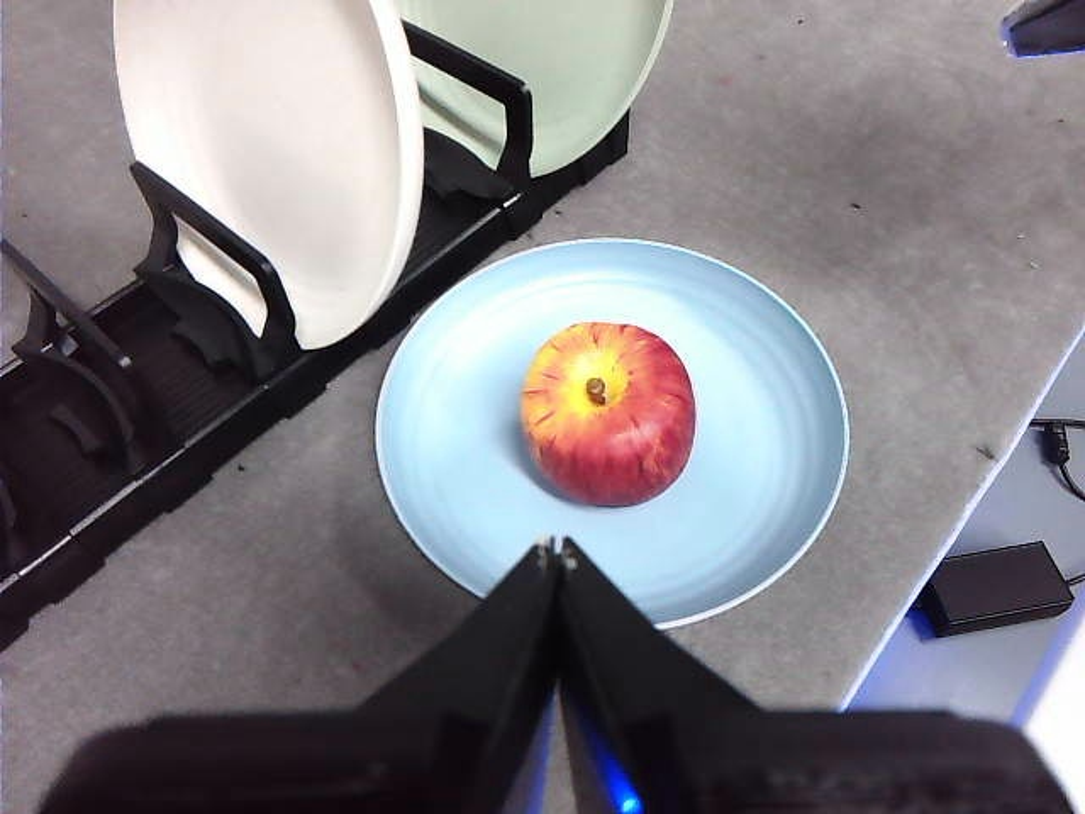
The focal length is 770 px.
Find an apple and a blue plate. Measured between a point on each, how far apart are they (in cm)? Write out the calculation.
Apple: at (607, 414), depth ≈ 28.3 cm
Blue plate: at (690, 551), depth ≈ 31.1 cm
Offset across the image ≈ 6.6 cm
Depth offset = 31.1 − 28.3 = 2.8 cm
Straight-line distance = √(offset across the image² + depth offset²) = √(6.6² + 2.8²) = 7.2 cm
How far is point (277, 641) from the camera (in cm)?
30.7
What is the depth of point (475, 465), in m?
0.340
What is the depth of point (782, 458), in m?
0.330
